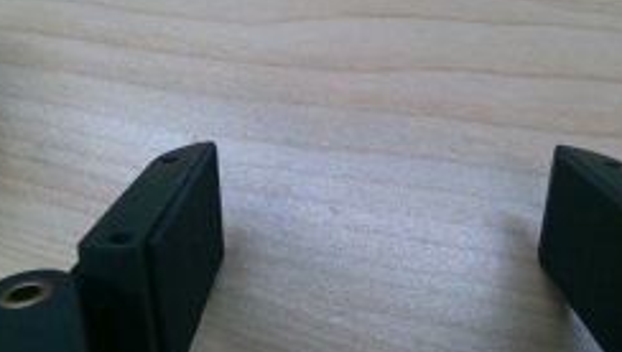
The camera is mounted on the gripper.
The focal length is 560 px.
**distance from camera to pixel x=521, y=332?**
0.102 m

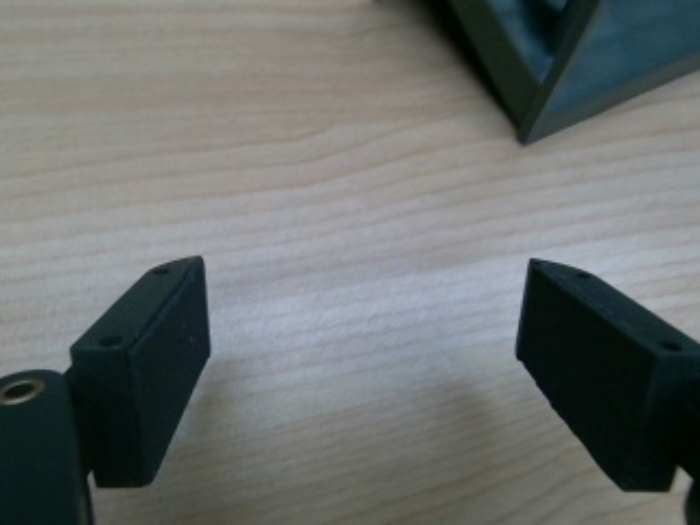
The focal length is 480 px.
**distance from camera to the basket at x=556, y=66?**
0.137 m

